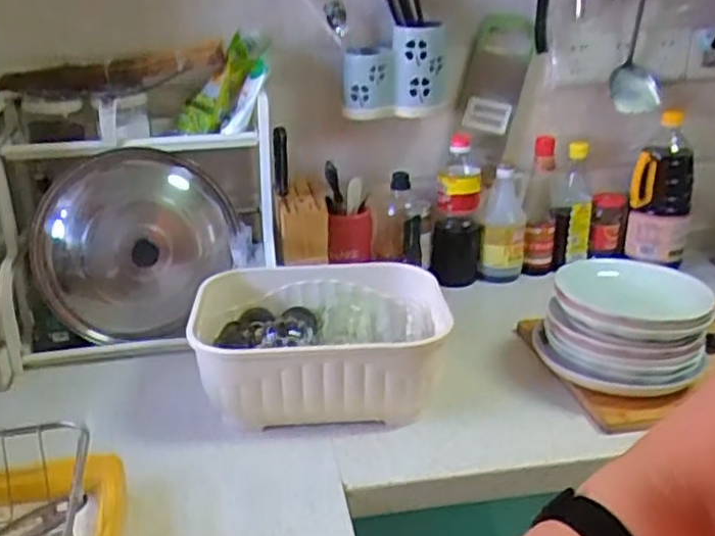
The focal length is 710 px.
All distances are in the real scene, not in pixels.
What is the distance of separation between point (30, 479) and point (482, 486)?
1.676 feet

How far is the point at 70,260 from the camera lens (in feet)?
3.572

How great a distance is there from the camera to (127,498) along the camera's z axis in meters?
0.756

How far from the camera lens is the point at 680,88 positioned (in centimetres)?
129.0

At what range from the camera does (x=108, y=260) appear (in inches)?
44.84

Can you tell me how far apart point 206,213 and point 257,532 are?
1.932ft

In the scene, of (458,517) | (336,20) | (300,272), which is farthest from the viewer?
(336,20)

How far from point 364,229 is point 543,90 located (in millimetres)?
405

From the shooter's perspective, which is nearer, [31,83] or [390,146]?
[31,83]

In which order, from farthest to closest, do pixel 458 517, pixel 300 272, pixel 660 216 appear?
pixel 660 216 → pixel 300 272 → pixel 458 517

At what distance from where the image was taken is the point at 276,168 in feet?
3.572

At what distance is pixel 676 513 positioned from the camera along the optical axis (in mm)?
368

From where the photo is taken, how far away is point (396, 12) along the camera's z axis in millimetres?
1103

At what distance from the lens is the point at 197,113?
1.066 meters

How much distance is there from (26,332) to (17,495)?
0.348 meters

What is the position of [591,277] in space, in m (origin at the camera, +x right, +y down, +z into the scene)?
(0.337, 0.013, 1.032)

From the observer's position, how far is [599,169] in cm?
131.4

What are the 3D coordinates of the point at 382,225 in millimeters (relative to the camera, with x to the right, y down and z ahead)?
(44, -77, 1268)

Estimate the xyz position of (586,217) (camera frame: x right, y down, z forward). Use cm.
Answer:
(41.3, -9.0, 129.2)

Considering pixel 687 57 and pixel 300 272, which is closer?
pixel 300 272

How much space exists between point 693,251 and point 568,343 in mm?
618

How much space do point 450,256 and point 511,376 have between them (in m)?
0.314

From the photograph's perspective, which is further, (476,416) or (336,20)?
(336,20)
